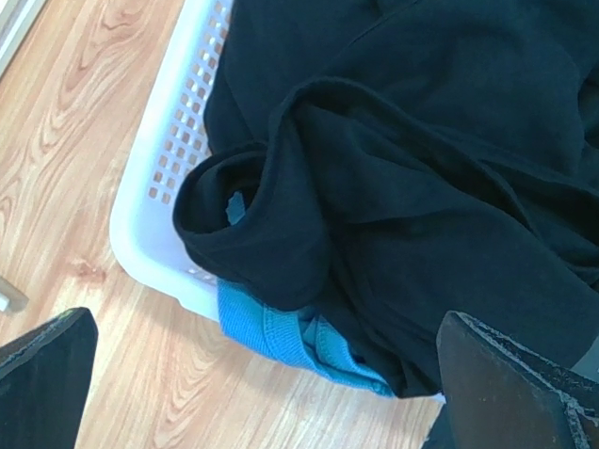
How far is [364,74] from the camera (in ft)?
0.93

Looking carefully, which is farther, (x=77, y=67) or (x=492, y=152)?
(x=77, y=67)

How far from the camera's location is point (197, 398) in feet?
1.48

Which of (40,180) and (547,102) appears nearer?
(547,102)

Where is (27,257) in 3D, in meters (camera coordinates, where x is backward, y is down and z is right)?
(-0.494, 0.027, -0.226)

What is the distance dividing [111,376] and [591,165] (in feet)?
1.19

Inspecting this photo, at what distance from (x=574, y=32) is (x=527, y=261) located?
102 mm

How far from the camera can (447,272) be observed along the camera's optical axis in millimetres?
275

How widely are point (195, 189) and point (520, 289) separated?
0.553 feet

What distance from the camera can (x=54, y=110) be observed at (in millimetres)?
510

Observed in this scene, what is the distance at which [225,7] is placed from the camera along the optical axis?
1.298 feet

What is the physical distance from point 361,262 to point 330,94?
0.08 m

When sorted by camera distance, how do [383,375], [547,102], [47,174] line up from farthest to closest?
[47,174] → [383,375] → [547,102]

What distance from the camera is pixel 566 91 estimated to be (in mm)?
272

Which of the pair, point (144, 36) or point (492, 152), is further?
point (144, 36)

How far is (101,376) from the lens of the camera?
466 millimetres

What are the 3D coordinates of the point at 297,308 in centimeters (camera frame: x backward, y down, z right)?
(-31.2, 4.3, -0.2)

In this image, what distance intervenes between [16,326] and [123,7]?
0.918 ft

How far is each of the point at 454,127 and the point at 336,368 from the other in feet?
0.44

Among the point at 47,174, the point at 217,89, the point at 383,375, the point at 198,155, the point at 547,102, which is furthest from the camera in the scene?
the point at 47,174

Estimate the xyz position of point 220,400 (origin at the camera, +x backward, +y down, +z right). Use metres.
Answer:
(-0.447, 0.131, -0.059)

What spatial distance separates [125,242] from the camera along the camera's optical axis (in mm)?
365

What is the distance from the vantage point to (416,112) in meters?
0.28
